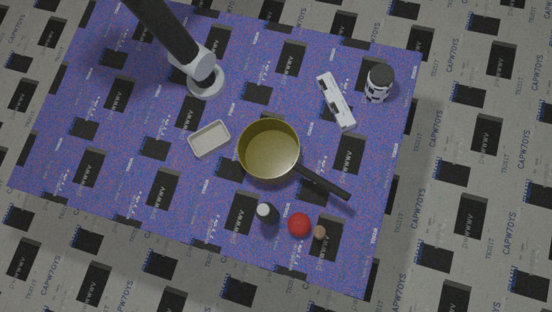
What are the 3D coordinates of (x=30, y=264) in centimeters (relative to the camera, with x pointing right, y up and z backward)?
(-113.9, -50.2, -191.4)

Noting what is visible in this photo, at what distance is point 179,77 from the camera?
4.240 ft

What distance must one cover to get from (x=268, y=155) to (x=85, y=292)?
4.025ft

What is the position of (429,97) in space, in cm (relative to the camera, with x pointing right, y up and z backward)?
(70.7, 27.1, -190.5)

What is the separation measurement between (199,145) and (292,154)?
279mm

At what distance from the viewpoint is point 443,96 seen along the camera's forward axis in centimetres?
189.9

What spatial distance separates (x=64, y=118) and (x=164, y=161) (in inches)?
14.48

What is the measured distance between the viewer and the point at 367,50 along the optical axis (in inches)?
49.03

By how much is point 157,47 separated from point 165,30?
0.444 m

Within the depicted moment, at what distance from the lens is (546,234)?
1701 millimetres

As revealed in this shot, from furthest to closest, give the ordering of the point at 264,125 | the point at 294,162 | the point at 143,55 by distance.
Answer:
the point at 143,55 → the point at 264,125 → the point at 294,162

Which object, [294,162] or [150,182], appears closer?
[294,162]

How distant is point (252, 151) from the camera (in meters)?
1.200

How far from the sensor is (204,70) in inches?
44.07

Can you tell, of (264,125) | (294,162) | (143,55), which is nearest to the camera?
(294,162)

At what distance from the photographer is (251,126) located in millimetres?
1133

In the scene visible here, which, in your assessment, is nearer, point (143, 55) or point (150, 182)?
point (150, 182)

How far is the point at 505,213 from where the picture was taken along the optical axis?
5.708 ft

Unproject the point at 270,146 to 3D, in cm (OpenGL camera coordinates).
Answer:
(-1.5, 2.8, -119.8)

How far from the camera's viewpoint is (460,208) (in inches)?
69.50

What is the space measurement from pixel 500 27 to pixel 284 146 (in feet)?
4.636

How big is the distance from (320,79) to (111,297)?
1.369 meters

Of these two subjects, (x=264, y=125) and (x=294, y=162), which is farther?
(x=264, y=125)
